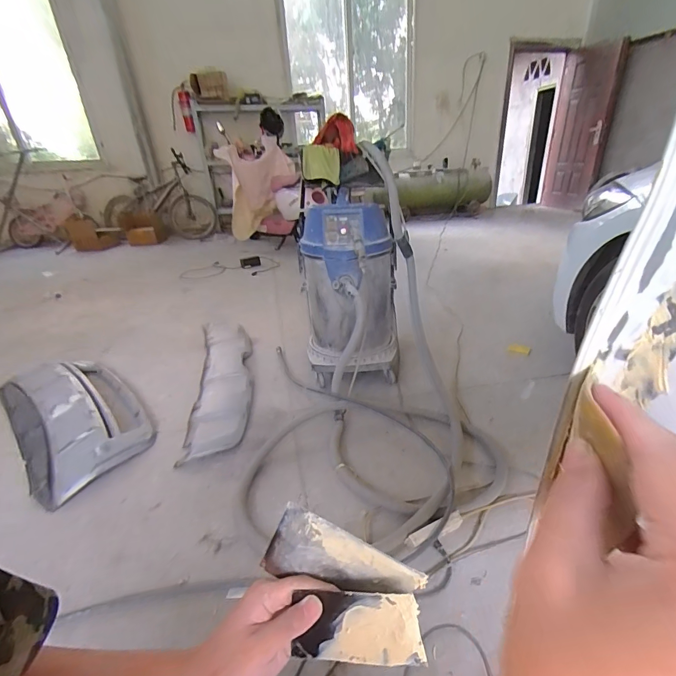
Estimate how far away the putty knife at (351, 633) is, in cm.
33.9
